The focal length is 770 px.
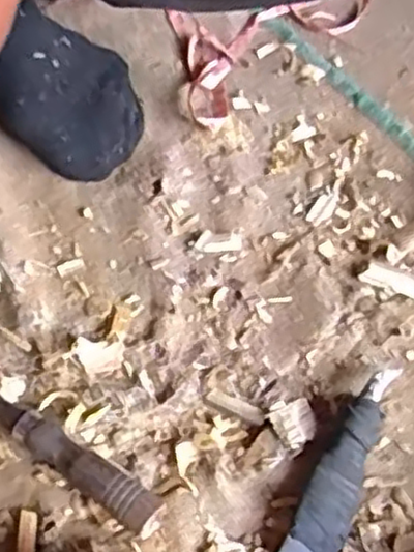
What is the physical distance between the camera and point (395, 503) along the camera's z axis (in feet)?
1.60

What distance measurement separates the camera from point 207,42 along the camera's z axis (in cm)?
63.7

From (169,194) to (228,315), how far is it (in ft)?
0.35

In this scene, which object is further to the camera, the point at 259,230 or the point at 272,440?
the point at 259,230

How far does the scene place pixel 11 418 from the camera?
49.7 centimetres

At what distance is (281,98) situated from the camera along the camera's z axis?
0.62m

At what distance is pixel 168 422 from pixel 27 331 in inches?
4.55

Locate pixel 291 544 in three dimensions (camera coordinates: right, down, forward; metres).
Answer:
(0.052, 0.165, 0.464)

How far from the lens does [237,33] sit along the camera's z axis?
0.64 meters

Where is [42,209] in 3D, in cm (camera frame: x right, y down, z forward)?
(-12.2, -4.9, 57.6)

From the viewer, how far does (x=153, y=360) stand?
20.74 inches

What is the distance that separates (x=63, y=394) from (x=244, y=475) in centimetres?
13.1

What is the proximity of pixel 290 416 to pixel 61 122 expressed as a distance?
26.9 centimetres

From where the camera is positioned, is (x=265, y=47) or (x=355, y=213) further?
(x=265, y=47)

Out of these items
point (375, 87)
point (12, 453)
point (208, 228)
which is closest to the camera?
point (12, 453)

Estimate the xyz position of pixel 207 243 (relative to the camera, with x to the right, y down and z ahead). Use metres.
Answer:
(0.000, -0.023, 0.563)

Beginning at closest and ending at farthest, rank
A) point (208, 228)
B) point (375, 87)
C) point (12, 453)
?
point (12, 453)
point (208, 228)
point (375, 87)

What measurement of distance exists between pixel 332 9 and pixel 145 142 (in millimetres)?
205

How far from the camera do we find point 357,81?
0.63m

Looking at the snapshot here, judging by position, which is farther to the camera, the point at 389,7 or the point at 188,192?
the point at 389,7

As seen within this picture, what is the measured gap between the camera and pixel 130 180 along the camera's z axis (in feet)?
1.92

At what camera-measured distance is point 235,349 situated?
20.87 inches
